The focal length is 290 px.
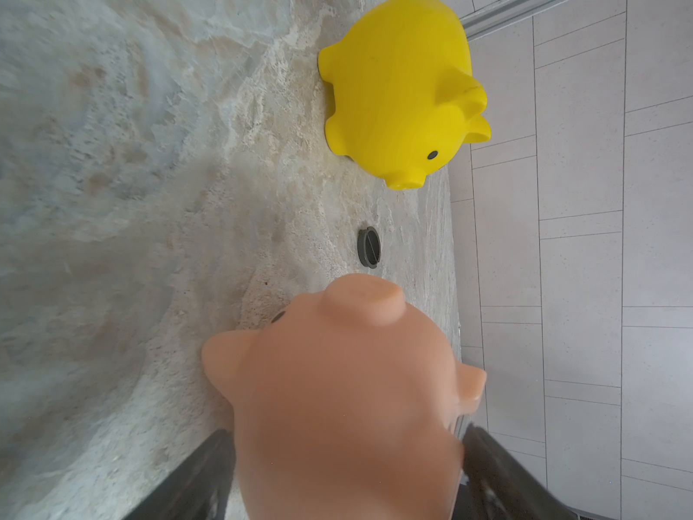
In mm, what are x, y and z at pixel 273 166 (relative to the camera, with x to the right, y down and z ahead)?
(-44, -52, 177)

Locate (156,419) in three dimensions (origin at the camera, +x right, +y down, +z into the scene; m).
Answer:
(-0.074, 0.058, 0.110)

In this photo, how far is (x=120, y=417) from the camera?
101 millimetres

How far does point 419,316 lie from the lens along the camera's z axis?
12.2cm

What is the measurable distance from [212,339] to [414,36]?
0.206 m

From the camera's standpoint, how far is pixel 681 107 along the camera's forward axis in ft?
1.639

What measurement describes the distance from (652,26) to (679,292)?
0.435 m

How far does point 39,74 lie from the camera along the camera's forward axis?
92 millimetres

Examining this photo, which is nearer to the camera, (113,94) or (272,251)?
(113,94)

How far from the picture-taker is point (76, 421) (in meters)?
0.091

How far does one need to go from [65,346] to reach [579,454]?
0.924 m

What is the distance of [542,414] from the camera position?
0.673 m

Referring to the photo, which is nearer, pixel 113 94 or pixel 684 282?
pixel 113 94

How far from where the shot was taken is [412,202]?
0.407 m

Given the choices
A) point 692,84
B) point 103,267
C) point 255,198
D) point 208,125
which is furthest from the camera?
point 692,84

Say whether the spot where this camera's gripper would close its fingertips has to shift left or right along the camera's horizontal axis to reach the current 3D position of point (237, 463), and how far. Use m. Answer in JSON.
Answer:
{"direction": "left", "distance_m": 0.038}

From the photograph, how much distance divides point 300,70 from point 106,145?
0.456 feet

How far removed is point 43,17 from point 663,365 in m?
0.887

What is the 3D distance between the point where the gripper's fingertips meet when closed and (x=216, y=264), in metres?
0.094

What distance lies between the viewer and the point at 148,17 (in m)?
0.121

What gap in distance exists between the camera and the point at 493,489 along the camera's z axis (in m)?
0.070

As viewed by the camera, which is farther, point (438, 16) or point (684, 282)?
point (684, 282)

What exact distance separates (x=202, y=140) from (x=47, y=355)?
0.097m

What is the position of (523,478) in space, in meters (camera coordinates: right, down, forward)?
(0.042, 0.048, 0.066)

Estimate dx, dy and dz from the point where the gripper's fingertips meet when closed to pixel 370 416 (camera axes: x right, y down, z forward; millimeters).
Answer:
(7, -10, -6)

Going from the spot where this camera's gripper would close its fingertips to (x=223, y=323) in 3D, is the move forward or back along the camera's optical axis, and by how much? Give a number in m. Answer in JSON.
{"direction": "forward", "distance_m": 0.048}

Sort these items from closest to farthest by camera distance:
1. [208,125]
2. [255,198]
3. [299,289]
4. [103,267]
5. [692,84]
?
[103,267]
[208,125]
[255,198]
[299,289]
[692,84]
